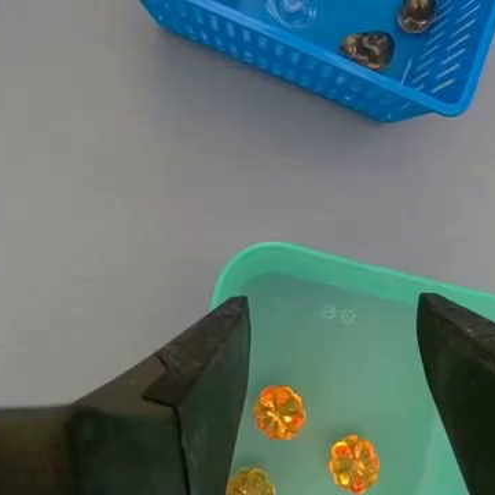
[INFO] the teal bin at (403, 310) approach depth from the gripper tips: 99 millimeters
[INFO] the teal bin at (403, 310) lateral offset from the fingertips: right: 45 millimeters
